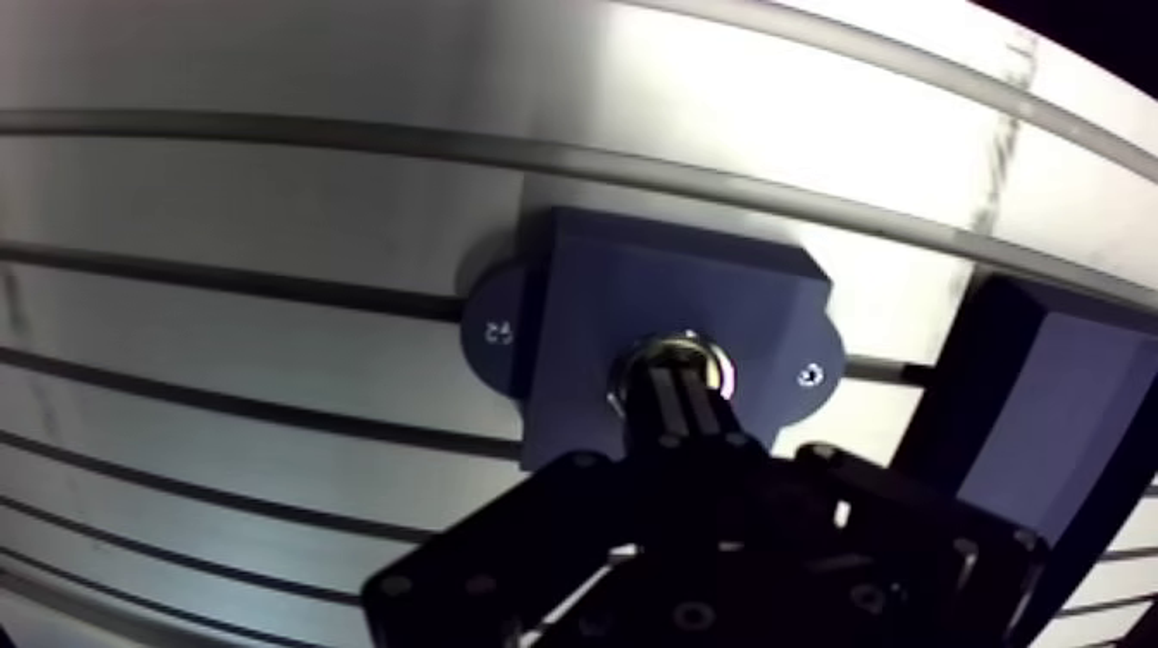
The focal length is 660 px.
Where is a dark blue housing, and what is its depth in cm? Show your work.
Position in the image: (579, 319)
Opposite edges: (463, 348), (826, 308)
Apparent size = √((826 − 463)² + (348 − 308)²) = 365 px
Real size ≈ 10.3 cm
Depth = focal length × real size ÷ apparent size = 660 × 10.3 ÷ 365 = 18.6 cm
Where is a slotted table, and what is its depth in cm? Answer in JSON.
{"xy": [257, 207], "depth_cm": 18.1}
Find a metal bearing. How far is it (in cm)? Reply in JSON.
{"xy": [721, 366], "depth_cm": 17.7}
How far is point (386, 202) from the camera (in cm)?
18.1
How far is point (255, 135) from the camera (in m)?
0.175
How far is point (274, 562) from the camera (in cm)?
25.6
